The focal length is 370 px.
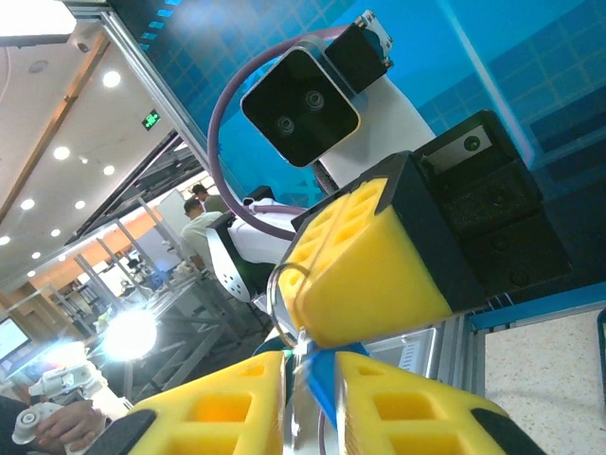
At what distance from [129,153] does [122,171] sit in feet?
0.91

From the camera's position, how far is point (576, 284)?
64.0 cm

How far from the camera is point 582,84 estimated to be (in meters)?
0.51

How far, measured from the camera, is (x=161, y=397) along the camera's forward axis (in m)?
0.07

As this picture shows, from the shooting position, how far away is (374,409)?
0.213 ft

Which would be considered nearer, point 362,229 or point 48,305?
point 362,229

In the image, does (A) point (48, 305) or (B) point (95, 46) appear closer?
(B) point (95, 46)

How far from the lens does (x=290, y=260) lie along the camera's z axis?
127 mm

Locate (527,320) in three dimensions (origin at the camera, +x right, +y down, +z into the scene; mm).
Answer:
(393, 157, 646)

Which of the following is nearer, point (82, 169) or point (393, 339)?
point (393, 339)

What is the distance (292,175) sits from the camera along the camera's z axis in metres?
0.77

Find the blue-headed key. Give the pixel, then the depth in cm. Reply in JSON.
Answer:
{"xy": [327, 399], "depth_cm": 9.4}

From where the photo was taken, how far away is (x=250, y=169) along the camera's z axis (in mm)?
798

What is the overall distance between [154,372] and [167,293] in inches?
30.98

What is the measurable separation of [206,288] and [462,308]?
3.73 metres

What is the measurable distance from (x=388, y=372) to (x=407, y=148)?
0.383 ft

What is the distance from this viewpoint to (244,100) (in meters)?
0.16

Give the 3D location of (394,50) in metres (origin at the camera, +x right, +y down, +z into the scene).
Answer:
(0.142, -0.284, 0.579)
